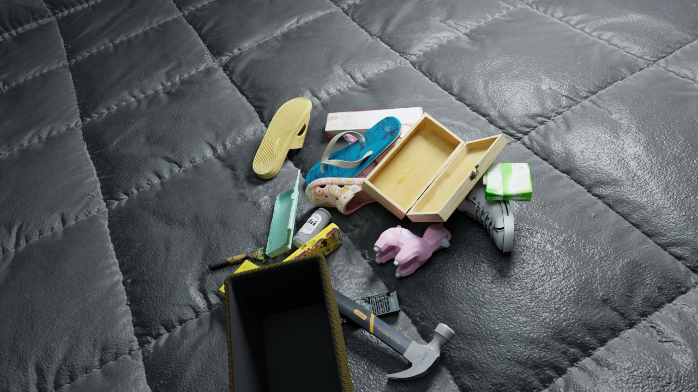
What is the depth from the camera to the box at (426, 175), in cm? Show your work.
Edges: (496, 135), (425, 222)
True size parallel to the image plane ≈ 25.6 cm
Apparent size = √((496 − 425)² + (222 − 135)²) = 112 px
Focal length ≈ 500 px
Distance from the camera = focal length × true size ÷ apparent size = 500 × 25.6 ÷ 112 = 114.3 cm
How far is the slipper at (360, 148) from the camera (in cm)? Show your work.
Edges: (306, 185), (399, 120)
True size parallel to the image plane ≈ 28.4 cm
Apparent size = √((399 − 306)² + (185 − 120)²) = 113 px
Distance from the camera = focal length × true size ÷ apparent size = 500 × 28.4 ÷ 113 = 125.7 cm
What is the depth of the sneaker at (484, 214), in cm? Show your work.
Edges: (462, 200), (512, 249)
True size parallel to the image plane ≈ 15.6 cm
Apparent size = √((512 − 462)² + (249 − 200)²) = 70 px
Distance from the camera = focal length × true size ÷ apparent size = 500 × 15.6 ÷ 70 = 111.4 cm
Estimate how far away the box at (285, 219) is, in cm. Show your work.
Edges: (298, 169), (281, 254)
True size parallel to the image plane ≈ 20.7 cm
Apparent size = √((298 − 281)² + (254 − 169)²) = 87 px
Distance from the camera = focal length × true size ÷ apparent size = 500 × 20.7 ÷ 87 = 119.0 cm
